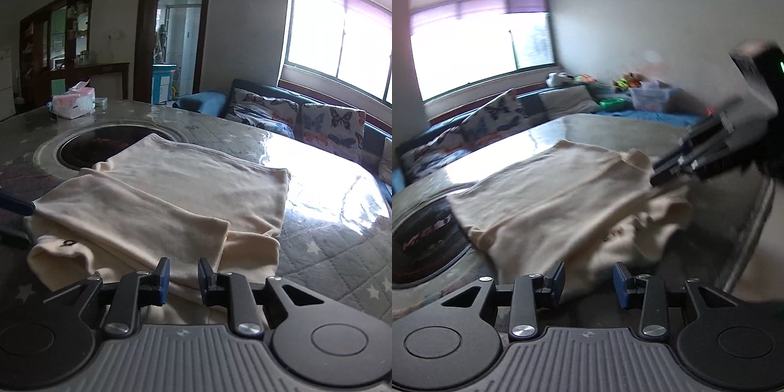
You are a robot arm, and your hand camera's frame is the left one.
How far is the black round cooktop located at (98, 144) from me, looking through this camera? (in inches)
around 16.8 inches
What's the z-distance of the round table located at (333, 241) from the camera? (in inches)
around 10.2 inches
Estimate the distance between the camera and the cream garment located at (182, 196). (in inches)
around 11.5 inches
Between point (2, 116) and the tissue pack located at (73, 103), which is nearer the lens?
the tissue pack located at (73, 103)
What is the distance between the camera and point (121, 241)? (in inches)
around 7.7 inches
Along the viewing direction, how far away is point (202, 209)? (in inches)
around 10.8 inches
